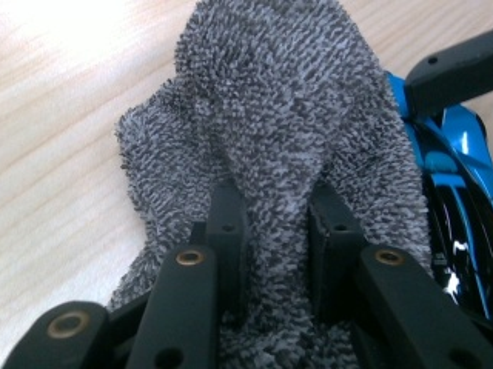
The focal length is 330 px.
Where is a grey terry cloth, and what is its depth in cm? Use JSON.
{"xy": [271, 116], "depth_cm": 7.7}
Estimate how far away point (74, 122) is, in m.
0.132
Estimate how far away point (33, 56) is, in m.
0.140
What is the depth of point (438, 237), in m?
0.100
